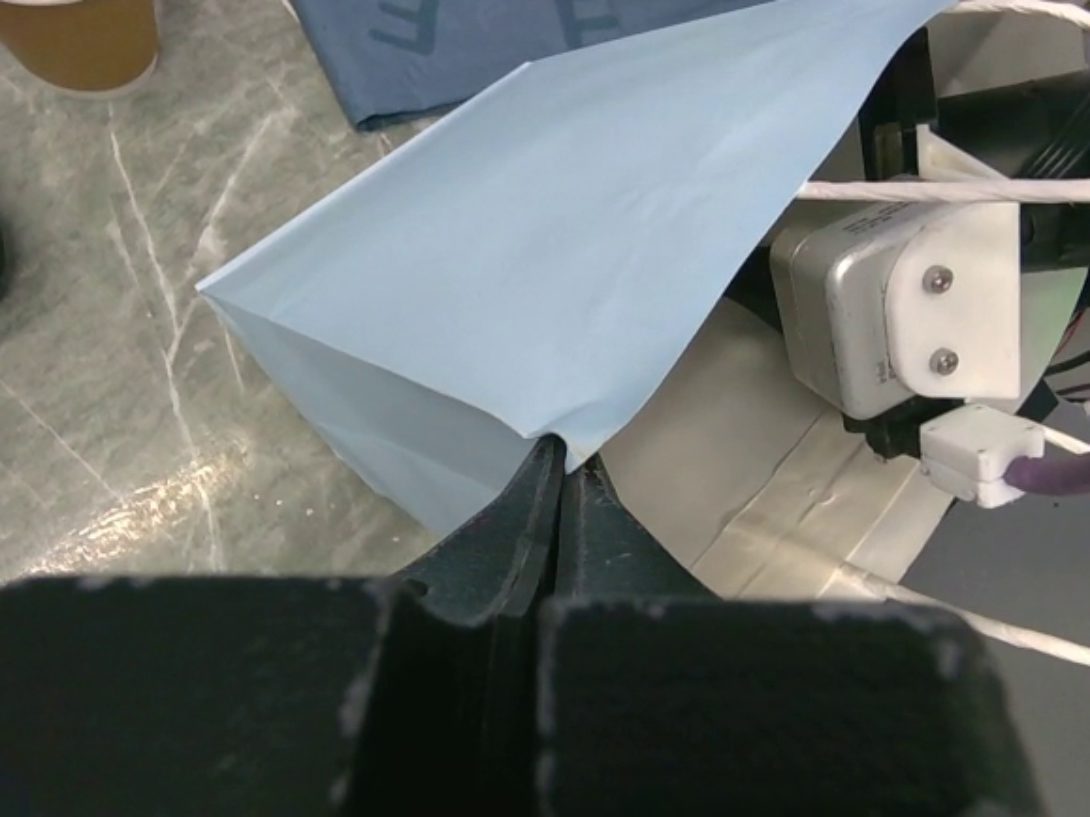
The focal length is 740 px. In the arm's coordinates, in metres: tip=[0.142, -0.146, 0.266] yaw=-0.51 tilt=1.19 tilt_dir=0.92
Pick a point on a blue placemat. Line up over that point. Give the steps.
Blue placemat: at (416, 25)
Where the gripper would land: (422, 531)
Error right in the picture ≈ -0.030 m
Error up in the picture ≈ 0.294 m
Picture right, in the arm's axes = (cos(yaw), sin(yaw)) = (cos(-0.51), sin(-0.51)) = (0.873, -0.488)
Picture up, in the arm's axes = (-sin(yaw), cos(yaw)) = (0.488, 0.873)
Move = error right * picture right + error up * picture up = -0.030 * (0.873, -0.488) + 0.294 * (0.488, 0.873) = (0.117, 0.271) m
Goal = tip + move = (0.142, -0.146) + (0.117, 0.271) = (0.259, 0.125) m
Distance to move = sqrt(0.117^2 + 0.271^2) = 0.295 m
Lined up to begin with (within 0.02 m)? 0.295 >= 0.02, so no
